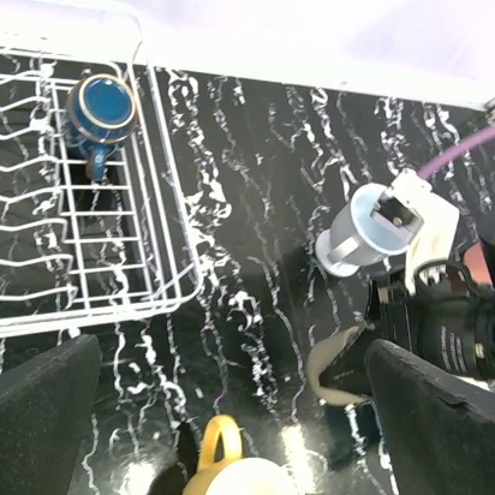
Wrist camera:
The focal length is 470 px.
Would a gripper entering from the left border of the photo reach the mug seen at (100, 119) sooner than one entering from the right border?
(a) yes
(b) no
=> (a) yes
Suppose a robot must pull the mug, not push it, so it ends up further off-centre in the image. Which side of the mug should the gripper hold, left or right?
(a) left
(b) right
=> (a) left
